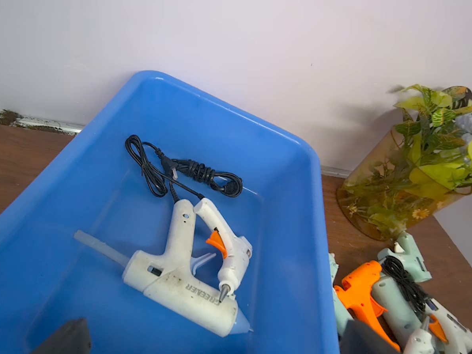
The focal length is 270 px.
- In the picture, if the white glue gun @ (234, 247) slid a little to the right, would the sideways gap between the white glue gun @ (234, 247) and the orange glue gun @ (358, 301) widen?
- no
- The arm sets a ruler down so it separates the orange glue gun @ (358, 301) from the white glue gun @ (234, 247). Which side of the ruler is the orange glue gun @ (358, 301) on in the image, left or right?
- right
